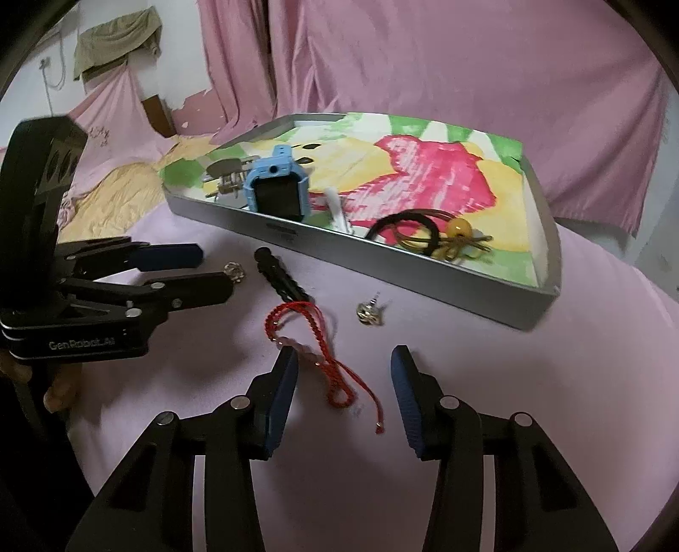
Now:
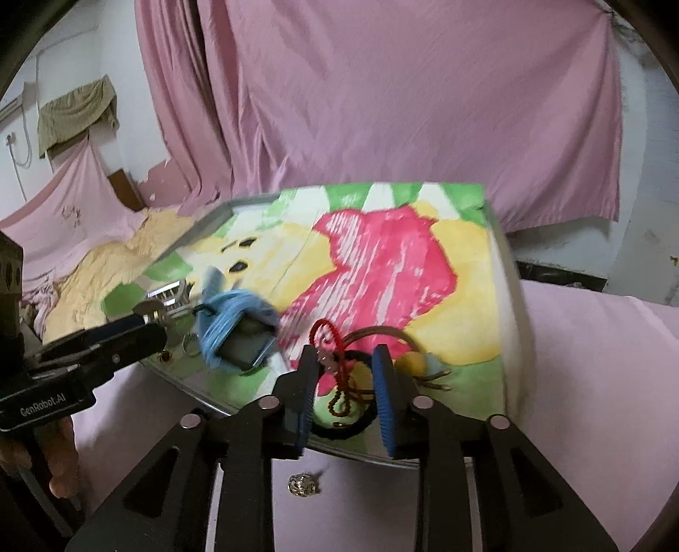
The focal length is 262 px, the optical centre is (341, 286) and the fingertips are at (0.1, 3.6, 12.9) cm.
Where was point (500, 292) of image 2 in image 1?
[530, 215]
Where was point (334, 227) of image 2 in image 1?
[394, 146]
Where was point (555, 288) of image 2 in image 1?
[579, 238]
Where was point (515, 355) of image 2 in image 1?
[542, 254]
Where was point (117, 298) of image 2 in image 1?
[177, 172]
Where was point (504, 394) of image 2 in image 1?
[534, 272]
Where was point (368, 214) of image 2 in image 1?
[425, 142]
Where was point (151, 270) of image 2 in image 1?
[213, 154]
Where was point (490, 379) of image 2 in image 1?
[522, 262]
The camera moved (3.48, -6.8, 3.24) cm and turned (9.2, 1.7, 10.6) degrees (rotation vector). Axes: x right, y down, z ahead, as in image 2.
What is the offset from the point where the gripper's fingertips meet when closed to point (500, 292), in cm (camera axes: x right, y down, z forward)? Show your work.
Same point in image 1: (530, 215)
Lens distortion: too large to triangulate
Estimated depth ≈ 16.4 cm
Right of the camera ≈ 11.5 cm
Down from the camera ≈ 0.4 cm
From the fingertips = (right, down, depth) − fingertips = (11.5, 0.4, 16.4) − (0.1, 3.6, 12.9) = (11.4, -3.2, 3.5) cm
If I closed now, would that point be between the fingertips? no
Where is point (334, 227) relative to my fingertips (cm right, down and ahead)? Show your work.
Same point in image 1: (394, 146)
Lens distortion: too large to triangulate
Estimated depth ≈ 27.4 cm
Right of the camera = (x − centre x) × depth ÷ focal length = (334 − 341) × 27.4 ÷ 262 = -0.7 cm
Down from the camera = (y − centre y) × depth ÷ focal length = (227 − 286) × 27.4 ÷ 262 = -6.2 cm
From the fingertips = (right, down, depth) − fingertips = (-0.7, -6.2, 27.4) − (0.1, 3.6, 12.9) = (-0.8, -9.8, 14.5) cm
If I closed now, would that point be between the fingertips? no
